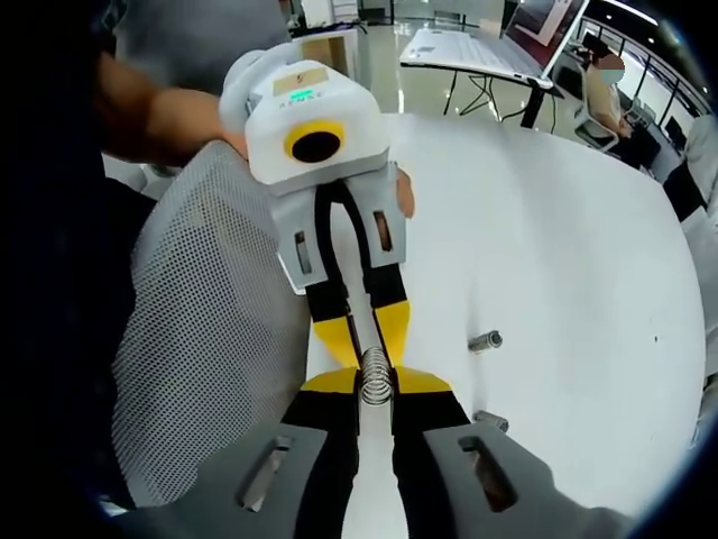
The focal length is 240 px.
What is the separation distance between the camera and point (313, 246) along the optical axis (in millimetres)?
139

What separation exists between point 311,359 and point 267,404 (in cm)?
7.0

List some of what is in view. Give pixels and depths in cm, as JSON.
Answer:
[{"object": "pin", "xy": [486, 341], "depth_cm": 17.8}]

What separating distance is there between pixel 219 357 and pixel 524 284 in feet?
1.09

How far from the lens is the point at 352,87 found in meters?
0.08

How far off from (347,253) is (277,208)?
5.79 inches

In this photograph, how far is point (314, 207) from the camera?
13.9 centimetres

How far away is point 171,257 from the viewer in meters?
0.14

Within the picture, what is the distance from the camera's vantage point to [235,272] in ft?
0.64

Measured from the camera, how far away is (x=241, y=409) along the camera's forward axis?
6.69 inches

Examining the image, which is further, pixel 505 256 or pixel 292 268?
pixel 505 256

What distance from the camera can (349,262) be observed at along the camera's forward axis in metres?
0.28

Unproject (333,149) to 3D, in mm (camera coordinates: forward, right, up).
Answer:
(100, -16, 53)

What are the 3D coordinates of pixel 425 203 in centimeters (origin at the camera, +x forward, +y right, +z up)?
(30.1, 7.5, 7.9)

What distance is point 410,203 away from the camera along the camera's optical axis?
0.505ft

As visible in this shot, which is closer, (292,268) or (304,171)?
(304,171)

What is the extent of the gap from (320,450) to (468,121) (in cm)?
52.4

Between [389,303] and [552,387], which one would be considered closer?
[389,303]
